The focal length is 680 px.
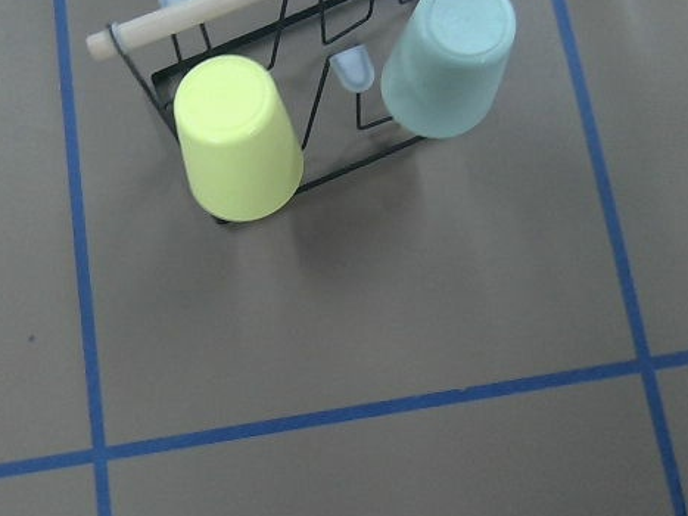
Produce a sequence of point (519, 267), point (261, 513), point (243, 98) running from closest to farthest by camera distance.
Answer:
point (243, 98) → point (261, 513) → point (519, 267)

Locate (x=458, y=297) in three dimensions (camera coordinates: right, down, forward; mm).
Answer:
(86, 29, 520)

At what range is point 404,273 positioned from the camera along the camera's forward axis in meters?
0.522

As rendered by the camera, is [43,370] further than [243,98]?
Yes

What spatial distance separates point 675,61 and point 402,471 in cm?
38.2

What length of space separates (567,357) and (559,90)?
0.207 m

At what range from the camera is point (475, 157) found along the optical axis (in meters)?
0.538

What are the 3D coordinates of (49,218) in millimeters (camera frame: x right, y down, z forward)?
(-230, -31, 521)

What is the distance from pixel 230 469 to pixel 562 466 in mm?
238

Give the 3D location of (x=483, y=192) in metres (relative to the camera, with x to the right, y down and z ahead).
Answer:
(0.107, -0.051, 0.533)

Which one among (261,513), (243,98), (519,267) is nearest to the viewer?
(243,98)

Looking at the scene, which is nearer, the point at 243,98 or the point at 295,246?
the point at 243,98

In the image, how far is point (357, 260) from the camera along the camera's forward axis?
52.2 cm

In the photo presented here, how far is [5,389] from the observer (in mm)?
499

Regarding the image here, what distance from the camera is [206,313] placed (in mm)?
513

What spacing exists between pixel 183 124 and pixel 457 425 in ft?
0.956

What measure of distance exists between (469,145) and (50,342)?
13.98 inches

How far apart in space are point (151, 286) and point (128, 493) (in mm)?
151

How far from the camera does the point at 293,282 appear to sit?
51.8cm

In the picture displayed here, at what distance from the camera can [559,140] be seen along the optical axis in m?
0.542

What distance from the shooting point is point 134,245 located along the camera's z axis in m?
0.519

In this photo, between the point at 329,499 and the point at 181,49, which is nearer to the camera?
the point at 329,499

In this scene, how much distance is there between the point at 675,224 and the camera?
0.533 metres
